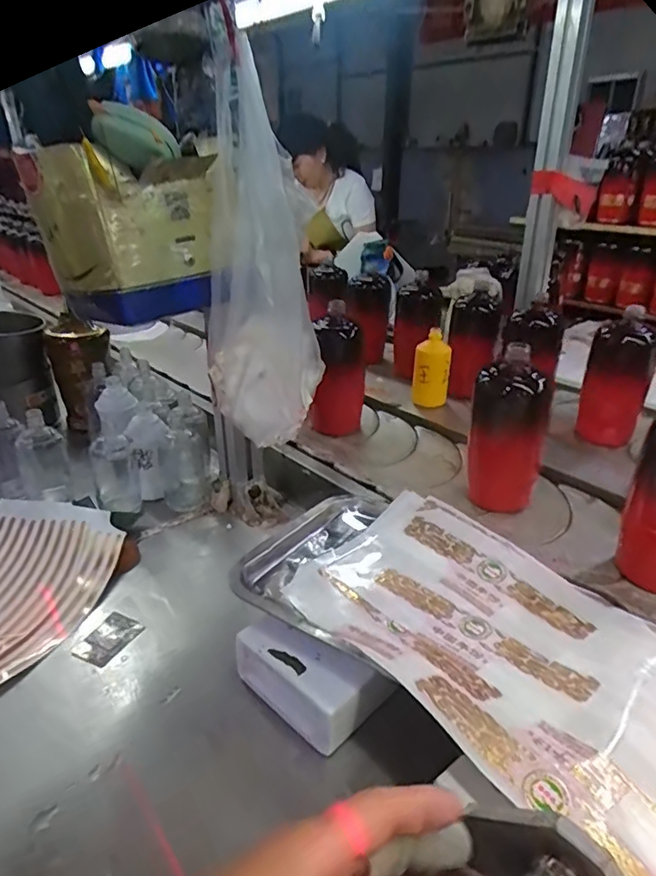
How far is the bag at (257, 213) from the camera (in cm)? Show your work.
Edge pixels: (246, 37), (246, 438)
True size ~ 36.8 cm
Apparent size = 438 - 37 = 401 px
Focal length ~ 540 px
Depth = focal length * true size / apparent size = 540 * 36.8 / 401 = 49.6 cm
